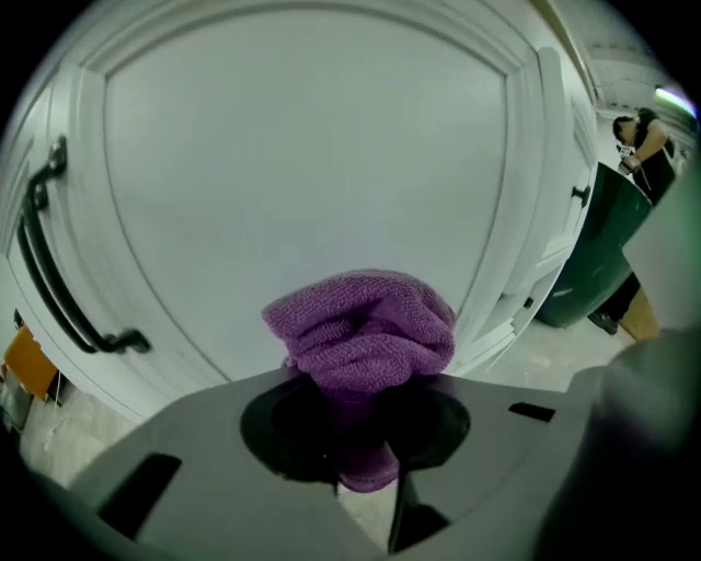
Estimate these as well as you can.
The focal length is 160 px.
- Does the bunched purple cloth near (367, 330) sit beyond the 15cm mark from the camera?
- No
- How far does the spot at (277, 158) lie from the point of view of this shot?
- 4.6cm
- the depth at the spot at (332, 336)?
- 7.7cm
